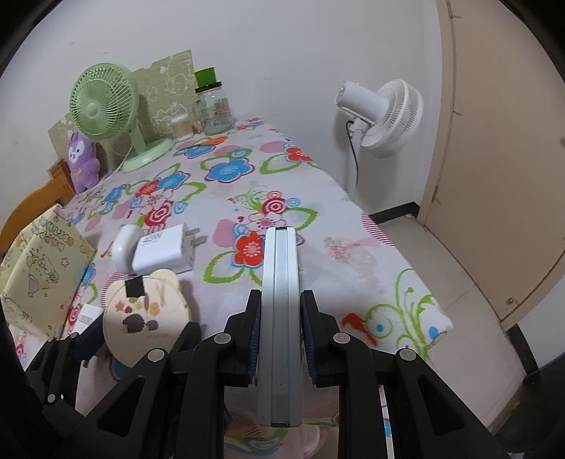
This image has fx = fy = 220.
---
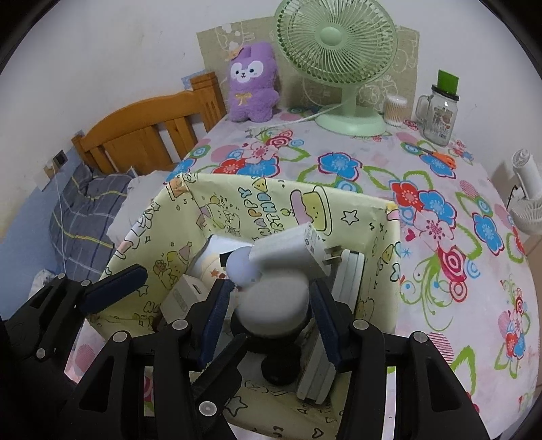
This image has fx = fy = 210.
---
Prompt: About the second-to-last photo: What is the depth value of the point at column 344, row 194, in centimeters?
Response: about 24.1 centimetres

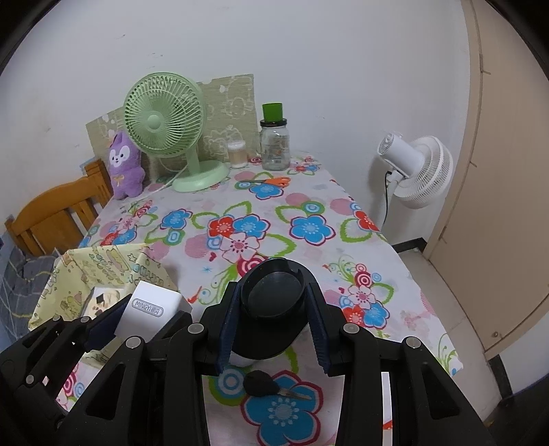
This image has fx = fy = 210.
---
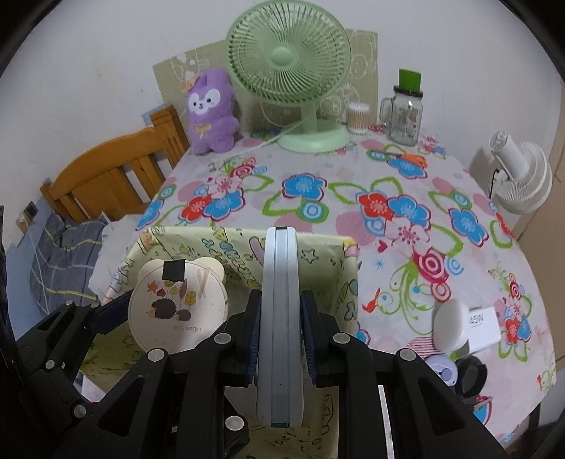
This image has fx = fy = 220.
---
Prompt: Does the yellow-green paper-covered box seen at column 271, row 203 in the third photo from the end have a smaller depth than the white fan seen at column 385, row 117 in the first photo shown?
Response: yes

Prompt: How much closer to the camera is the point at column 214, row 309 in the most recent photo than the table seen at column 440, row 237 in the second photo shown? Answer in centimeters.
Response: 7.7 centimetres

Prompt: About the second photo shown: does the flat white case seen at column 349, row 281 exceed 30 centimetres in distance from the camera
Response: no

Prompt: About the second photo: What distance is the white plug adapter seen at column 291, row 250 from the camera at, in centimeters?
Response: about 15.8 centimetres

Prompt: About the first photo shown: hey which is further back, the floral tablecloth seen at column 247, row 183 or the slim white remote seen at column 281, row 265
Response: the floral tablecloth

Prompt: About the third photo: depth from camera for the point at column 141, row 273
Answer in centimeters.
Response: about 20.4 centimetres

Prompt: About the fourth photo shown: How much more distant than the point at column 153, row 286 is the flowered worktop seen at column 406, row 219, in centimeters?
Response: about 14.6 centimetres

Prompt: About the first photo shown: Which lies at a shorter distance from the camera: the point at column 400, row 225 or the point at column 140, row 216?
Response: the point at column 140, row 216

